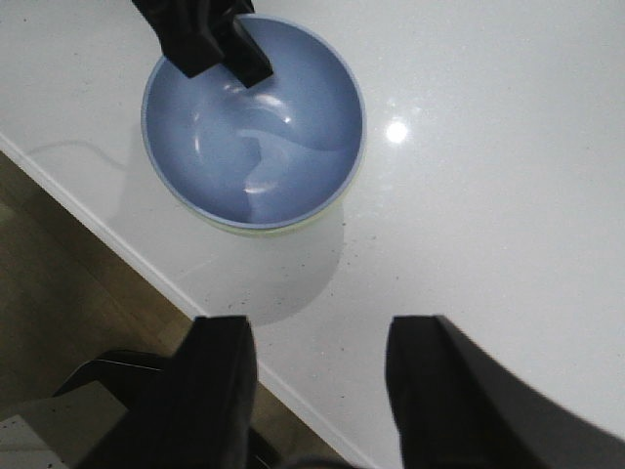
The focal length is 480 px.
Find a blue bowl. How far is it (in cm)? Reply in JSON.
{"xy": [259, 156], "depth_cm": 34.8}
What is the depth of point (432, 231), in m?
0.347
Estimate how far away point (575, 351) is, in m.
0.318
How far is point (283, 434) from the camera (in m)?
0.946
